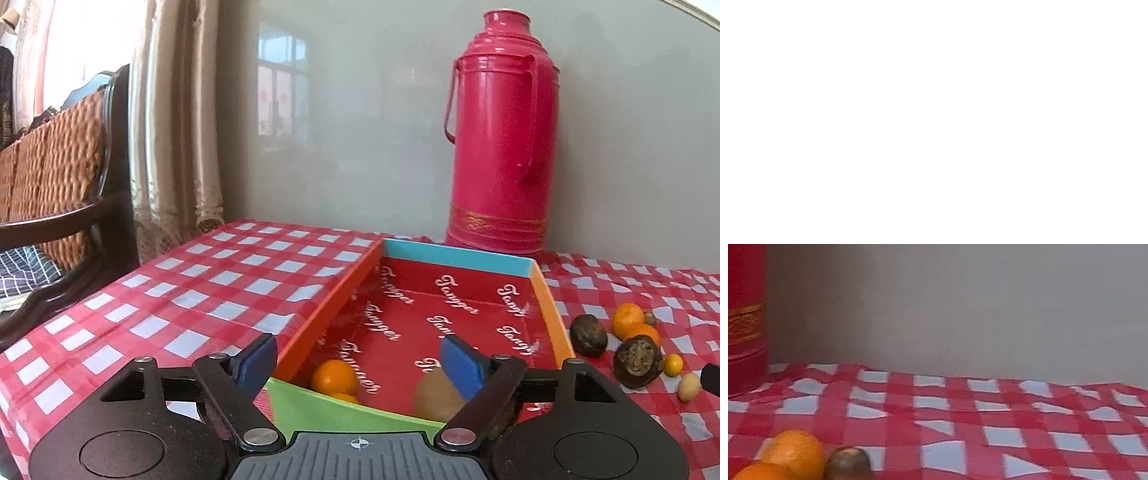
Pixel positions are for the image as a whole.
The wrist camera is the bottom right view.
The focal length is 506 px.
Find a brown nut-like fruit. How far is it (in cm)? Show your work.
Pixel: (850, 473)
Edge pixels: (825, 473), (873, 473)
Apparent size = 873 - 825 = 48 px
Real size ~ 2.8 cm
Depth = focal length * real size / apparent size = 506 * 2.8 / 48 = 29.5 cm
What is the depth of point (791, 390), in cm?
42.2
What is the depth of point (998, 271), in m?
0.497
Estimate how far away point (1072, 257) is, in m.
0.484
